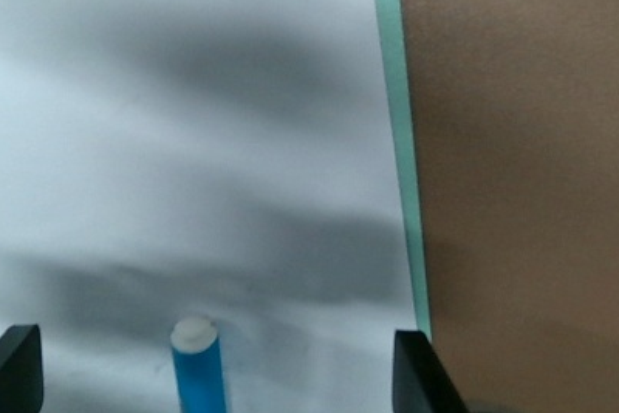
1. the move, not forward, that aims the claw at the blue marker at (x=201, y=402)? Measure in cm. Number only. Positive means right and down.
[-0.8, +3.2]
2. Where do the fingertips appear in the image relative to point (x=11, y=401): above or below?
above
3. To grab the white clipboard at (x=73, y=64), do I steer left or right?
left
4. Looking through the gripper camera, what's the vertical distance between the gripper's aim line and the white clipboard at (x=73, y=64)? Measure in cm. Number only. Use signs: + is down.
-7.6
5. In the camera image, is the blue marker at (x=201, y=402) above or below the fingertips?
below
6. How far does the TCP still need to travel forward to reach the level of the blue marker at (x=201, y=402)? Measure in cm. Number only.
2.3
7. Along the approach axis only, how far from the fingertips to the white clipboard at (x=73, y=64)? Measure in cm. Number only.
2.5
